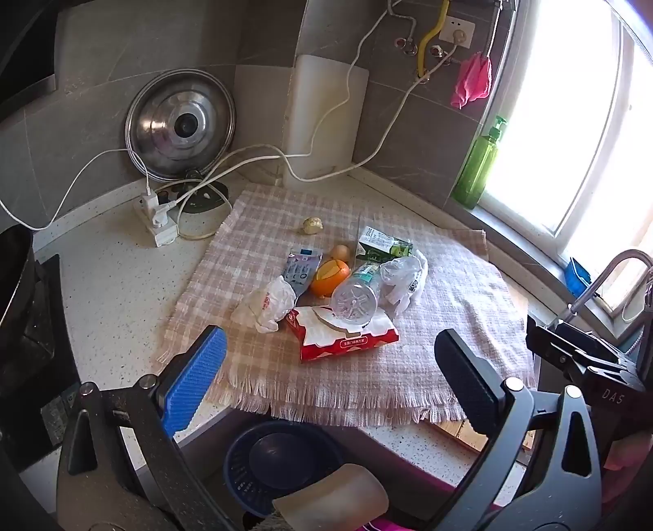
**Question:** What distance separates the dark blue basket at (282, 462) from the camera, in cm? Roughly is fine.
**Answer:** About 52 cm

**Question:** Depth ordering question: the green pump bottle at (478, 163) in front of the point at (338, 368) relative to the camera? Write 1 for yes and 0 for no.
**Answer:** 0

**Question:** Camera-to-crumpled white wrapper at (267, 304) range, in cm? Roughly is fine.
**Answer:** About 31 cm

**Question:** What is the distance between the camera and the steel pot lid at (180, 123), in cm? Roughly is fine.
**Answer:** About 46 cm

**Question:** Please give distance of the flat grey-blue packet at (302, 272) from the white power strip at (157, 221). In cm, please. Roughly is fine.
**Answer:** About 30 cm

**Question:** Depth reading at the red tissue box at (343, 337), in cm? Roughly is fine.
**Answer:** About 29 cm

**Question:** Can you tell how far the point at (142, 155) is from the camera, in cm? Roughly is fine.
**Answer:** About 44 cm

